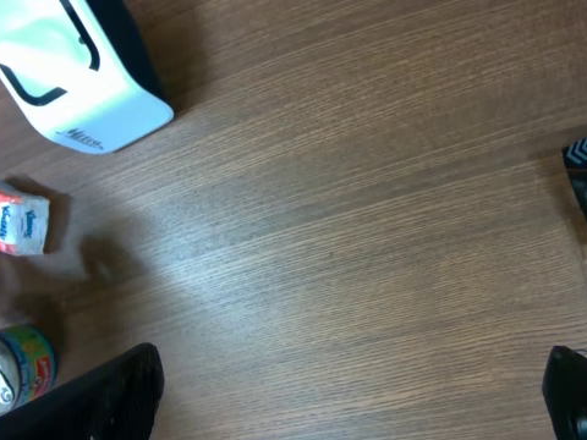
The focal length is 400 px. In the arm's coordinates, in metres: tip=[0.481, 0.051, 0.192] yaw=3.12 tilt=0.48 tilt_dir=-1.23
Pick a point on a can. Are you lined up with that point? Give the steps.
Can: pixel (10, 359)
Spot straight below the gripper: (404, 270)
Error right in the picture ≈ -0.323 m
Error up in the picture ≈ -0.081 m
Picture right, in the arm's axes = (cos(yaw), sin(yaw)) = (cos(3.12), sin(3.12)) = (-1.000, 0.022)
Picture up, in the arm's axes = (-sin(yaw), cos(yaw)) = (-0.022, -1.000)
Move = error right × picture right + error up × picture up = -0.323 × (-1.000, 0.022) + (-0.081) × (-0.022, -1.000) = (0.325, 0.074) m
Goal = tip + move = (0.481, 0.051) + (0.325, 0.074) = (0.806, 0.125) m
Length of the move = √(0.325² + 0.074²) = 0.333 m
Lined up (within 0.02 m)? 0.333 ≥ 0.02, so no
